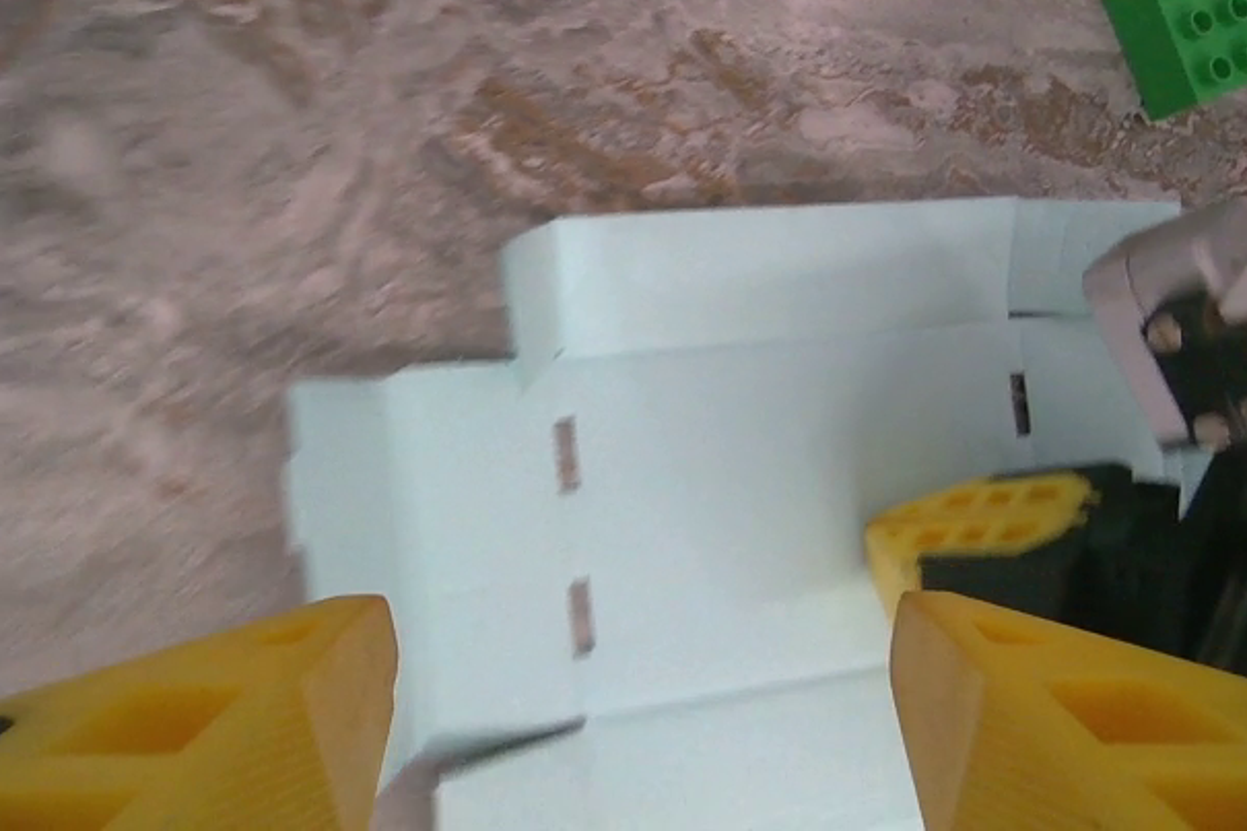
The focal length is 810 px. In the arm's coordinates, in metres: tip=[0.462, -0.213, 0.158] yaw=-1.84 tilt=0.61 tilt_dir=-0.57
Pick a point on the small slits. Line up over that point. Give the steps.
Small slits: at (567, 454)
Where the gripper would land: (542, 524)
Offset right in the picture ≈ 0.007 m
Offset up in the picture ≈ 0.020 m
Picture right, in the arm's axes = (cos(yaw), sin(yaw)) = (cos(-1.84), sin(-1.84)) = (-0.266, -0.964)
Picture up, in the arm's axes = (-sin(yaw), cos(yaw)) = (0.964, -0.266)
Move = offset right × picture right + offset up × picture up = 0.007 × (-0.266, -0.964) + 0.020 × (0.964, -0.266) = (0.017, -0.012) m
Goal = tip + move = (0.462, -0.213) + (0.017, -0.012) = (0.479, -0.225) m
Length of the move = √(0.017² + (-0.012)²) = 0.021 m
Lined up before moving (within 0.02 m)? 0.021 ≥ 0.02, so no
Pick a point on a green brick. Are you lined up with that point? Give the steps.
Green brick: at (1192, 27)
Where the gripper would land: (542, 524)
Offset right in the picture ≈ 0.202 m
Offset up in the picture ≈ 0.153 m
Picture right, in the arm's axes = (cos(yaw), sin(yaw)) = (cos(-1.84), sin(-1.84)) = (-0.266, -0.964)
Picture up, in the arm's axes = (-sin(yaw), cos(yaw)) = (0.964, -0.266)
Move = offset right × picture right + offset up × picture up = 0.202 × (-0.266, -0.964) + 0.153 × (0.964, -0.266) = (0.094, -0.235) m
Goal = tip + move = (0.462, -0.213) + (0.094, -0.235) = (0.556, -0.448) m
Length of the move = √(0.094² + (-0.235)²) = 0.253 m
Lined up (within 0.02 m)? 0.253 ≥ 0.02, so no
